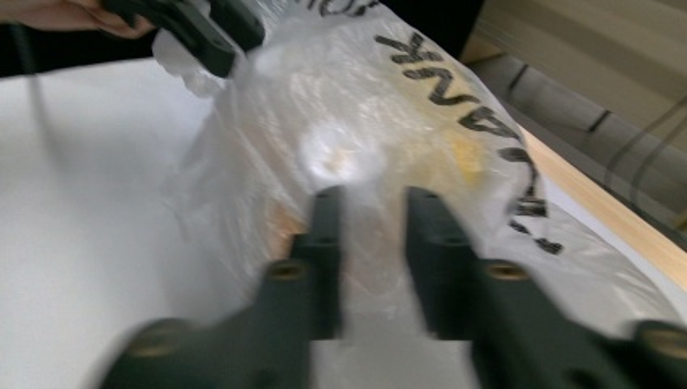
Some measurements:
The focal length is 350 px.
Taking the point at <550, 312> as the reference, the point at <360, 352> is farther away by eighteen centimetres.
The point at <122, 161> appears at a camera distance of thirty-four centimetres.
The distance separating the point at <122, 161> and the point at <507, 104> is roughly one hundred seventy-two centimetres.
